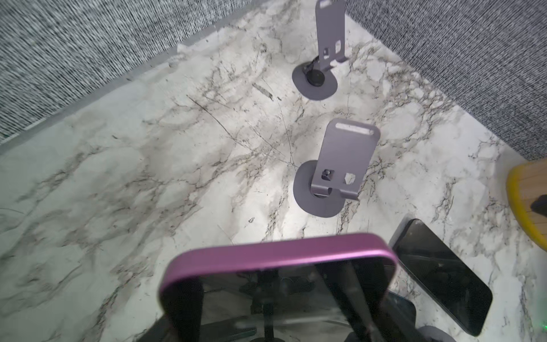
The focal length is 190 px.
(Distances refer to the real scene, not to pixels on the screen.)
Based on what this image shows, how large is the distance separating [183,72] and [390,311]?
365 millimetres

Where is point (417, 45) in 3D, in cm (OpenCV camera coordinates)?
(31.2, -27.3, 43.3)

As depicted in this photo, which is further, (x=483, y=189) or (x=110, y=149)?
(x=483, y=189)

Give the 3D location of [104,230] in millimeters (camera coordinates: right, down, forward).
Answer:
(-206, 62, 224)

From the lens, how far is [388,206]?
29.4 cm

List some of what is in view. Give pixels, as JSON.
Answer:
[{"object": "phone", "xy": [278, 278]}]

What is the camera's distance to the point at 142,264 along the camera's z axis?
0.220 metres

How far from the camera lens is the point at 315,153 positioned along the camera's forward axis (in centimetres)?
30.1

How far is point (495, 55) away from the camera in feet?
1.203

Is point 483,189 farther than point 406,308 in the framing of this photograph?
Yes

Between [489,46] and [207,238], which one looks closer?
[207,238]

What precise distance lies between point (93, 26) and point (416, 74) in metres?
0.553

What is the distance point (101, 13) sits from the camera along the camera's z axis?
256mm

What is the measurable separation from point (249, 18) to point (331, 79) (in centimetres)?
19.2

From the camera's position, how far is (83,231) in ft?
0.725

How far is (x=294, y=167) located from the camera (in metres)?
0.288

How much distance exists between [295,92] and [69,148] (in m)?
0.326

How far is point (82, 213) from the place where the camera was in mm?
226
